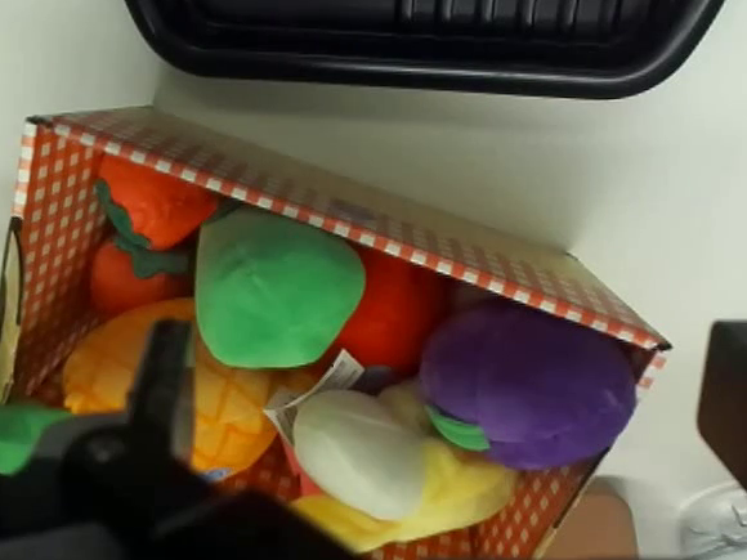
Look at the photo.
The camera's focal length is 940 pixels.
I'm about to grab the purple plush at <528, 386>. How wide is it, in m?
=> roughly 0.08 m
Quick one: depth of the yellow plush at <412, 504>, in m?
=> roughly 0.39 m
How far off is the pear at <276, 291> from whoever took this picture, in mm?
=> roughly 355 mm
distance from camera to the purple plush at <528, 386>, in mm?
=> roughly 361 mm
